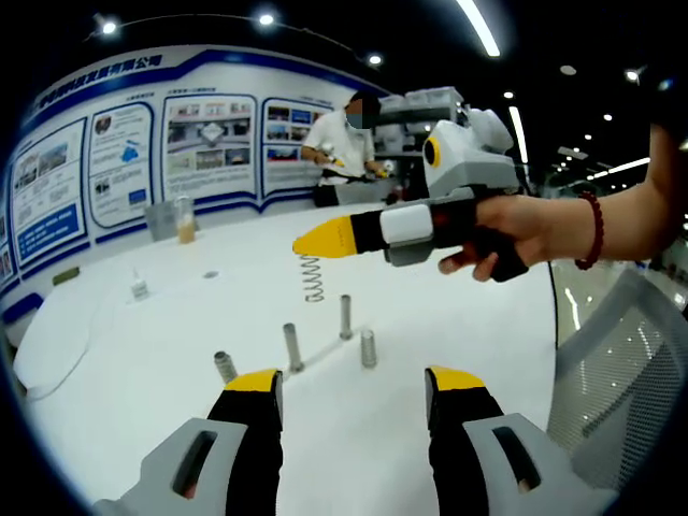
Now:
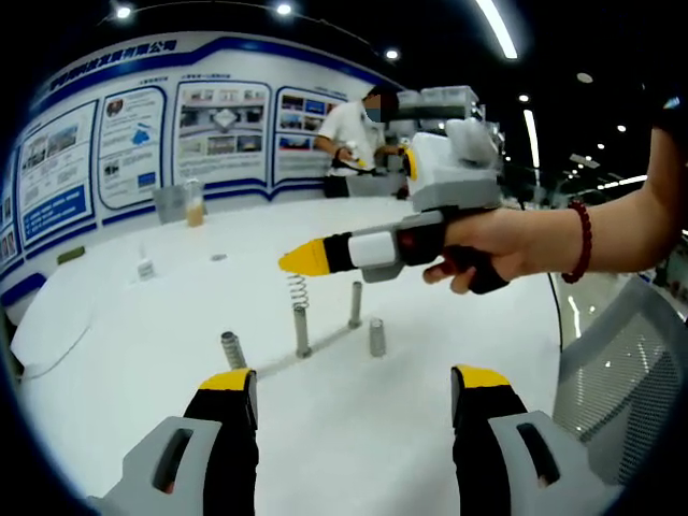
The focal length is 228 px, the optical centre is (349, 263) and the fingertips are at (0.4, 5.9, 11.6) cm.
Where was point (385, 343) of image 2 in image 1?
[376, 354]
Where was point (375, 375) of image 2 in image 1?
[368, 385]
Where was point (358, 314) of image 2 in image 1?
[349, 326]
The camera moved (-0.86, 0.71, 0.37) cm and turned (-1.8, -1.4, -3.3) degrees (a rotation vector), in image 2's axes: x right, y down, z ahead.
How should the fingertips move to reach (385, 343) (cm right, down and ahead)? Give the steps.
Match in image 1: (376, 354)
Lens distortion: small
With the camera's turn undone = (376, 354) rotated by (1.8, 1.4, 3.3) degrees = (376, 348)
Parallax in x = 376 − 385 = -9 px, too small to triangulate
Depth by eye ≈ 24.7 cm
Right of the camera ≈ 4.1 cm
Down from the camera ≈ 9.2 cm
Offset = (right, down, depth) − fingertips = (4.1, 9.2, 24.7) − (0.4, 5.9, 11.6) = (3.7, 3.3, 13.1) cm
If I closed now, would that point be between the fingertips? no
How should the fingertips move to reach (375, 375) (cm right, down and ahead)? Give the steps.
Match in image 1: (368, 385)
Lens distortion: small
With the camera's turn undone = (368, 385) rotated by (1.8, 1.4, 3.3) degrees = (367, 377)
Parallax in x = 367 − 375 = -8 px, too small to triangulate
Depth by eye ≈ 20.4 cm
Right of the camera ≈ 2.6 cm
Down from the camera ≈ 11.0 cm
Offset = (right, down, depth) − fingertips = (2.6, 11.0, 20.4) − (0.4, 5.9, 11.6) = (2.2, 5.1, 8.8) cm
If I closed now, would that point be between the fingertips? no
